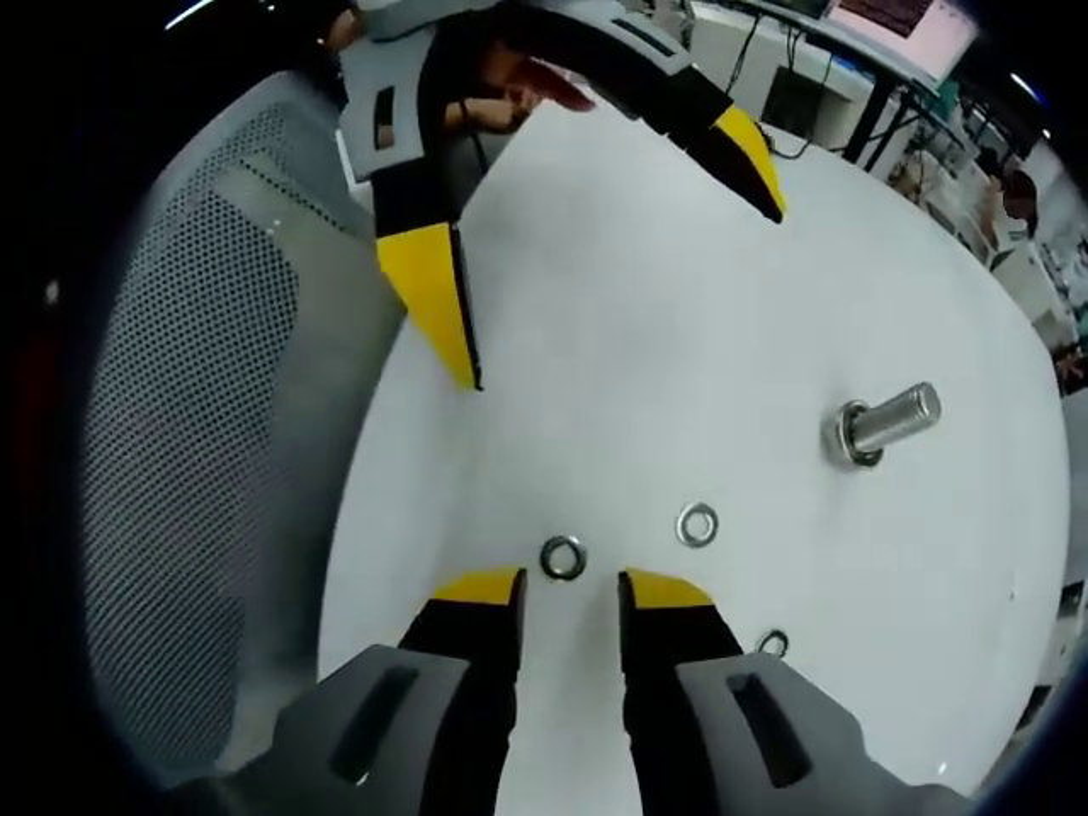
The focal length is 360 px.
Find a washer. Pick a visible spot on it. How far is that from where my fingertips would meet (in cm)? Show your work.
Where the fingertips would meet: pixel (568, 579), depth ≈ 12.5 cm
Washer: pixel (563, 558), depth ≈ 13.8 cm
Ahead = object depth − fingertip depth = 13.8 − 12.5 = 1.3 cm
Right of the fingertips ≈ -0.2 cm
Down from the fingertips ≈ -0.4 cm
Distance = √(ahead² + right² + down²) = √(1.3² + (-0.2)² + (-0.4)²) = 1.4 cm
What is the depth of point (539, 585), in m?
0.14
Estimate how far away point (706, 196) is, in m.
0.20
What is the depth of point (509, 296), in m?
0.18
